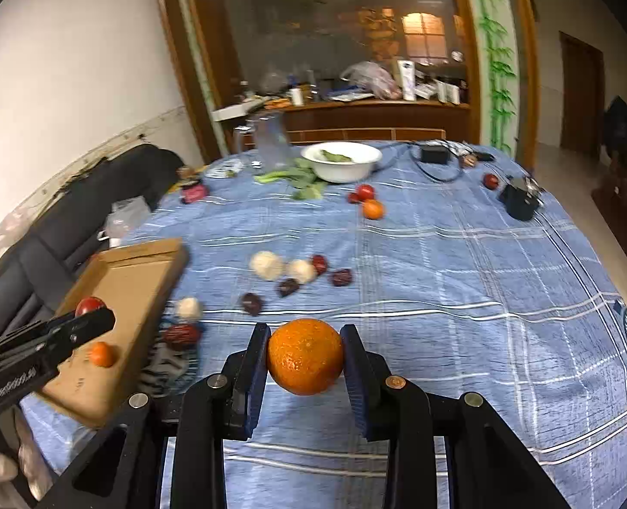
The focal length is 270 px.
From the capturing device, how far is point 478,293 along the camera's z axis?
0.816ft

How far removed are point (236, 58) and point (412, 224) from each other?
4.717 ft

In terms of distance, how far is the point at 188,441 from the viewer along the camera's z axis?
0.050 metres

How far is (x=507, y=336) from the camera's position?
0.199 m

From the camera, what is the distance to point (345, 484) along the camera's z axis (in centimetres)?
13.8

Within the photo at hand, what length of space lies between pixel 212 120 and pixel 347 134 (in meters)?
0.963

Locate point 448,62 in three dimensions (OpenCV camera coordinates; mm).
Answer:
(567, -798, 780)

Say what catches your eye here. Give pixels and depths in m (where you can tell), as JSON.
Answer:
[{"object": "white bowl", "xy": [341, 161]}, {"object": "clear jug", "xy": [270, 141]}, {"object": "red fruit", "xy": [87, 306]}, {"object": "orange", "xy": [305, 356], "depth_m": 0.099}, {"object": "box", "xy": [129, 279], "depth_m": 0.368}, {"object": "dark sofa", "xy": [69, 222]}]

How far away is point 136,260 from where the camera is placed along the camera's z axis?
1.293 feet

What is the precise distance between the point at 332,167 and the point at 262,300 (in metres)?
0.283

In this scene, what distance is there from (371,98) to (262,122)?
0.618 m

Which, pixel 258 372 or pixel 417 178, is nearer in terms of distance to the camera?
pixel 258 372

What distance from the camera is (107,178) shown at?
981 mm

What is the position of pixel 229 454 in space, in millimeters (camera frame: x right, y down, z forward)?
(-67, 162, 162)

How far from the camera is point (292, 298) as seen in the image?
297 millimetres

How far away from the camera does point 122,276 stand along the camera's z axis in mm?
378

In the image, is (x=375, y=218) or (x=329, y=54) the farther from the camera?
(x=329, y=54)
